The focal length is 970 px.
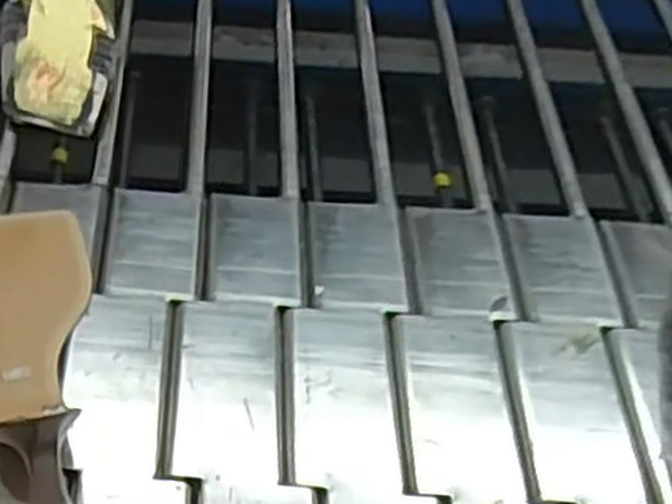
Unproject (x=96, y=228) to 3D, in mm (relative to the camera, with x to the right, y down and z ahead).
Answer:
(-148, -15, 598)

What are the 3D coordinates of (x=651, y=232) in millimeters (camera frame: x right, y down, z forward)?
(200, -8, 688)

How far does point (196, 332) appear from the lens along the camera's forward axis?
0.555 meters

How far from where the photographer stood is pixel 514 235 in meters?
0.663

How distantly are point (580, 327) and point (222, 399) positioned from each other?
22.2 cm

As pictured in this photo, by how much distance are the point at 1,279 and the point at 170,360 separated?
112 millimetres

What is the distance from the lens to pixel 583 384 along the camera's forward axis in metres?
0.578

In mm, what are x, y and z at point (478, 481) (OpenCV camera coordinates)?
(73, 119, 513)

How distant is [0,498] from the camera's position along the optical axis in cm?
46.6

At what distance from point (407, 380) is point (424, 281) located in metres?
0.078

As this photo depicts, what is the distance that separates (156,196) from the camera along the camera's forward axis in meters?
0.632

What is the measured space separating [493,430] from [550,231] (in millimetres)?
178

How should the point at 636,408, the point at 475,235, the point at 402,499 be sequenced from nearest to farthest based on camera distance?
the point at 402,499, the point at 636,408, the point at 475,235

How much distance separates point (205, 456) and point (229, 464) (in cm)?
1.4

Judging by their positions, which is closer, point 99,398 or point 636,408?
point 99,398

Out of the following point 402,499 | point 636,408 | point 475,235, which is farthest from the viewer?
point 475,235

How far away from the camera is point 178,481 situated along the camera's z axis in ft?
1.576

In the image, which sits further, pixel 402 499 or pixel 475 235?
pixel 475 235

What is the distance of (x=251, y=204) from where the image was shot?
640mm

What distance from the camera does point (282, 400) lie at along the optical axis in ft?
1.738

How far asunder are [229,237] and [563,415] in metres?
0.222

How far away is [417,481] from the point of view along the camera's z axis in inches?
19.95
